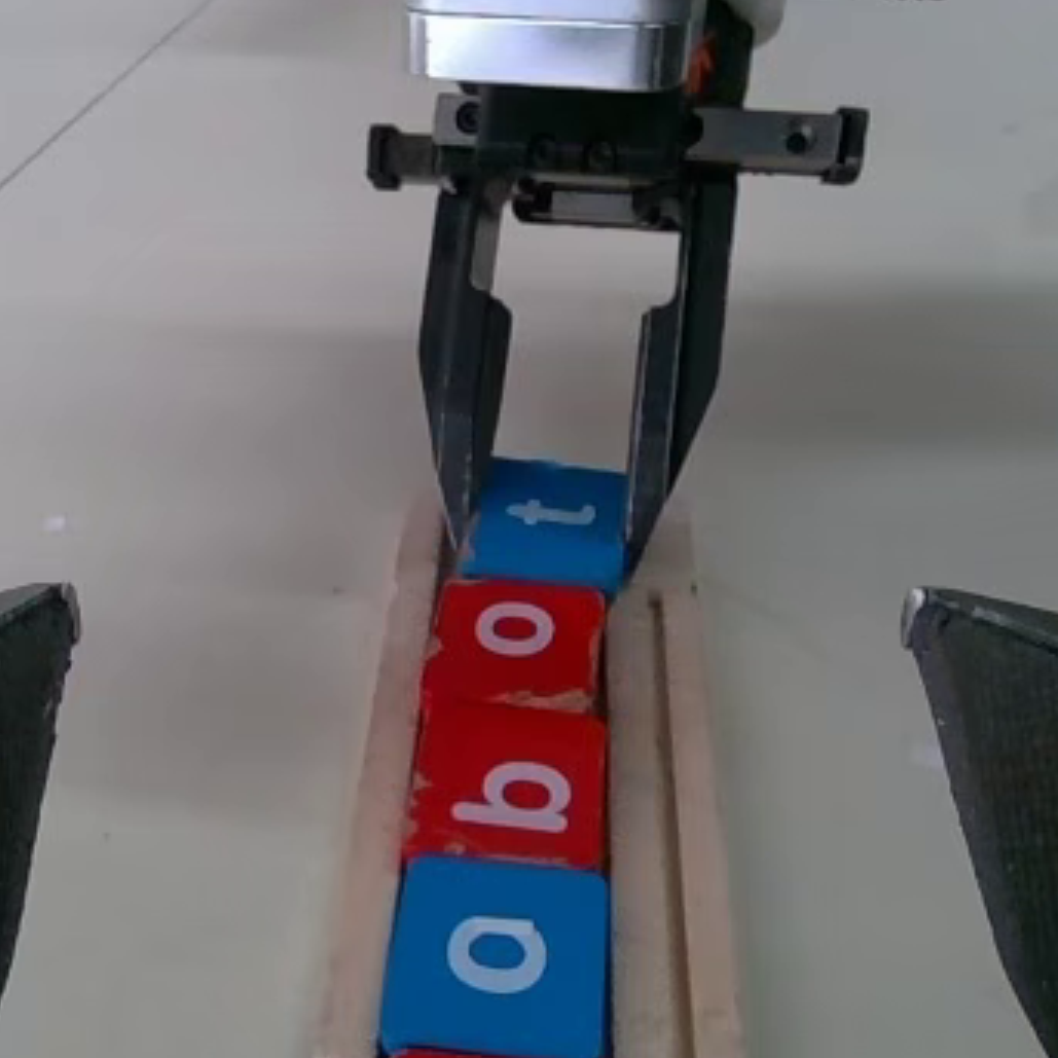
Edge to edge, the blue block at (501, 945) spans 3.1 cm.
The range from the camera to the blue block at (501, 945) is 17.5 cm.
